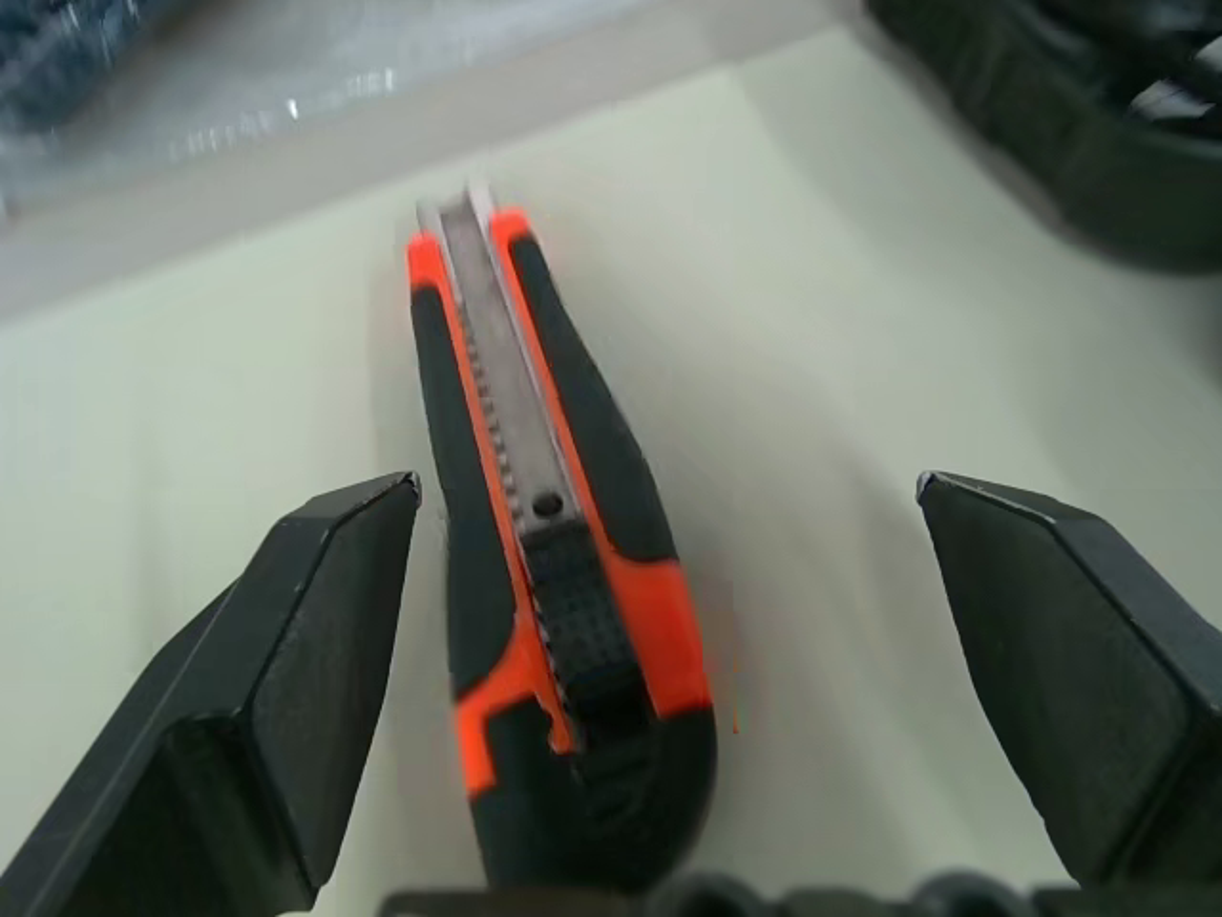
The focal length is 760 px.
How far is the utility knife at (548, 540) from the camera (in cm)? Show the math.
True span ≈ 3.5 cm
Edges: (448, 551), (668, 528)
Span in pixels = sqrt((668 - 448)^2 + (551 - 528)^2) = 221 px
Distance from the camera = focal length * true span / span in pixels = 760 * 3.5 / 221 = 12.0 cm
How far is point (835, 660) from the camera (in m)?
0.120
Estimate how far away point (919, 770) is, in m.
0.109
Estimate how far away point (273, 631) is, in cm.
6.3
